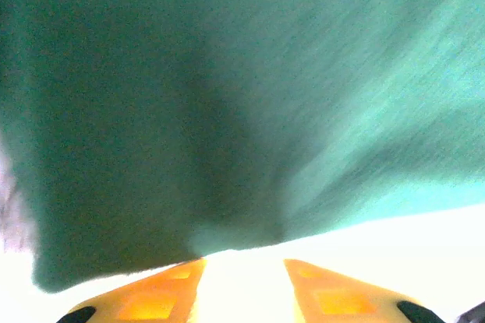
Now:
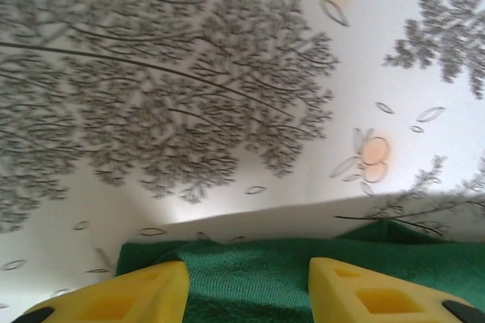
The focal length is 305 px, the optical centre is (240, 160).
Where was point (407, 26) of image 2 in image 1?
out of view
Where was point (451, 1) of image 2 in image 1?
out of view
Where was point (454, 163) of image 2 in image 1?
out of view
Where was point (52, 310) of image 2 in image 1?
on the gripper
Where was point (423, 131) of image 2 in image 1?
out of view
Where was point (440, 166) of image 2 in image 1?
out of view
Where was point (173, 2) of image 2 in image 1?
out of view
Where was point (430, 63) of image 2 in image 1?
out of view
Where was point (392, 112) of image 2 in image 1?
out of view
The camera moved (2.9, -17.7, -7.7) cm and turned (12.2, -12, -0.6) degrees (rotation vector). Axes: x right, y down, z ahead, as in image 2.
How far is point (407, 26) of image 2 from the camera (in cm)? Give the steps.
Same point in image 1: out of view, so can't triangulate
Depth ≈ 8.5 cm
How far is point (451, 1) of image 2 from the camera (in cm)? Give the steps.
Same point in image 1: out of view, so can't triangulate
Depth ≈ 8.6 cm
